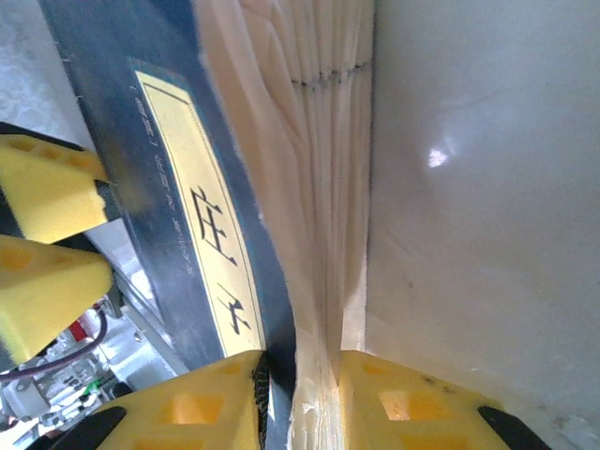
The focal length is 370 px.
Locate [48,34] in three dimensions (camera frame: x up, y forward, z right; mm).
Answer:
(91, 171, -118)

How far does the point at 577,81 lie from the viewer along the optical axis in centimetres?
4.4

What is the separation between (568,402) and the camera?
0.210ft

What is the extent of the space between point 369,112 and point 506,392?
0.061 m

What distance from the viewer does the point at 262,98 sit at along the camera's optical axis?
6.1cm

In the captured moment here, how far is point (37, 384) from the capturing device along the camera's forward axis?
0.670m

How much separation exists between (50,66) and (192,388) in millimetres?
198

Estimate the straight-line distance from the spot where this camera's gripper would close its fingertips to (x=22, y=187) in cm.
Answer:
15.8

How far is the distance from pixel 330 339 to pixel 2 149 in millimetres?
166

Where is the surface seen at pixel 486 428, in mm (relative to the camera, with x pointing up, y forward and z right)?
(-31, 57, 29)

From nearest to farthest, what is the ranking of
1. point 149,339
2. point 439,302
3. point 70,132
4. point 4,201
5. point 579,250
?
point 579,250 < point 439,302 < point 4,201 < point 70,132 < point 149,339

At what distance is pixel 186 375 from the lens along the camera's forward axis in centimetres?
7.6

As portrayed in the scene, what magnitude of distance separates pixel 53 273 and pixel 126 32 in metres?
0.080

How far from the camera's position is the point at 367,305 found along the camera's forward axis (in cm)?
9.1

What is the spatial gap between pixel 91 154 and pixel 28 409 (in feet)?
2.254

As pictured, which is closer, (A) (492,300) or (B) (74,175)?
(A) (492,300)

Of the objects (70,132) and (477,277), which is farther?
(70,132)

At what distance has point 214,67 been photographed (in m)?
0.061

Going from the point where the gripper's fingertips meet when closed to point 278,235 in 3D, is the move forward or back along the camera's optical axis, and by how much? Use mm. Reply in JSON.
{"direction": "back", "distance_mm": 24}

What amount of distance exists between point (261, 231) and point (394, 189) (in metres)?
0.027

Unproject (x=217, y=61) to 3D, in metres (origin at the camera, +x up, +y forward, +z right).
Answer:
(0.028, 0.060, -0.014)

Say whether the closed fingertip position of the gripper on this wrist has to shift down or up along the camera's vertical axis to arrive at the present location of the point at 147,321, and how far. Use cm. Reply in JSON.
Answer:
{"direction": "down", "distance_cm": 3.9}

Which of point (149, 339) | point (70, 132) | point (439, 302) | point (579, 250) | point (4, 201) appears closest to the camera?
point (579, 250)

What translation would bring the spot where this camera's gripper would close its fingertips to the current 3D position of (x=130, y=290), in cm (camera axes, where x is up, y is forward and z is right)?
(-1.2, 19.3, -13.3)

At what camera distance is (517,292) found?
0.202 ft

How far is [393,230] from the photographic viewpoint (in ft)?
0.245

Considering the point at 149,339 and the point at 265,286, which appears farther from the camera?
the point at 149,339
